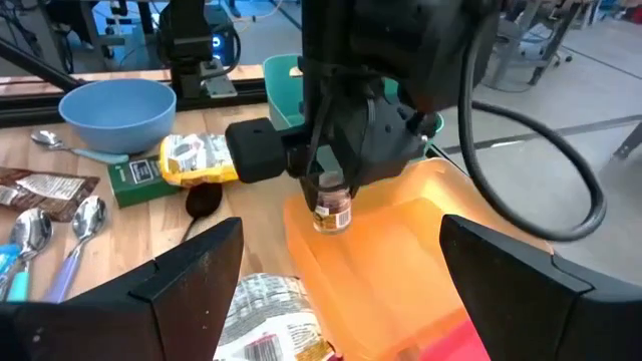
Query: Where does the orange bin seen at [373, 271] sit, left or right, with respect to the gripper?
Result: Looks like right.
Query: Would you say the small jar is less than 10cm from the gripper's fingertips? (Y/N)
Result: N
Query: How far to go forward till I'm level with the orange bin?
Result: Roughly 22.8cm.
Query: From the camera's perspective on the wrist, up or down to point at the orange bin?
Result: Shift down.
